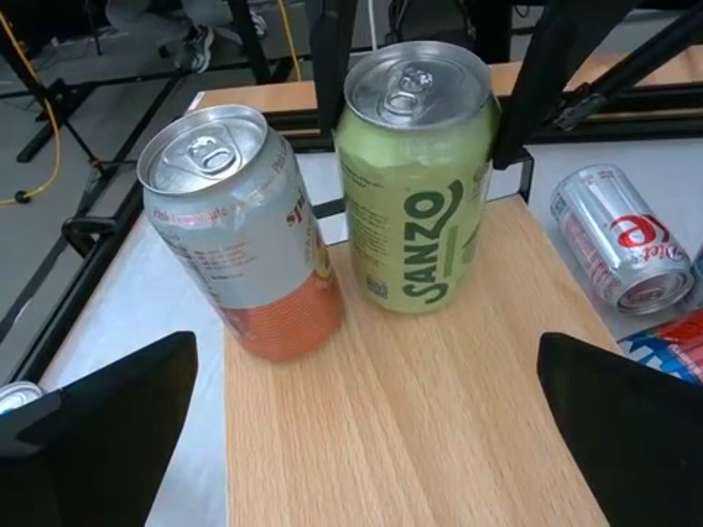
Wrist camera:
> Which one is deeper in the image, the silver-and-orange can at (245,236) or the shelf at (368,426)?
The shelf sits farther back.
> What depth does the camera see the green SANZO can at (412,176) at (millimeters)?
182 millimeters, roughly.
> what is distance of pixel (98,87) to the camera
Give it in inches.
Looks like 112.0 inches.
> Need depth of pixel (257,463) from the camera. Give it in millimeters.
Looks like 224 millimeters.
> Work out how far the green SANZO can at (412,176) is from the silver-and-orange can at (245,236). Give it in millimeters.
Estimated: 68 millimeters.
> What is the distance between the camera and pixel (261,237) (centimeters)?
Around 18.5 centimeters.
